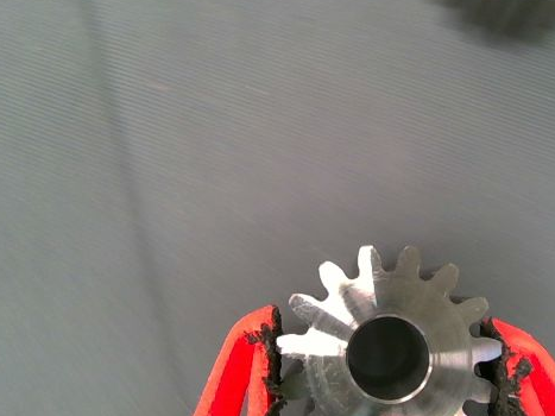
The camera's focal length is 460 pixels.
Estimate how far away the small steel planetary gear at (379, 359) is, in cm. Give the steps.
True span: about 3.9 cm
Opposite edges: (281, 336), (491, 386)
Span in pixels = sqrt((491 - 281)^2 + (386 - 336)^2) = 216 px
Depth = focal length * true span / span in pixels = 460 * 3.9 / 216 = 8.3 cm
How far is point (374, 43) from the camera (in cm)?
13.2
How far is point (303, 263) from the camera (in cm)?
12.2
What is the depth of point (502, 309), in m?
0.120
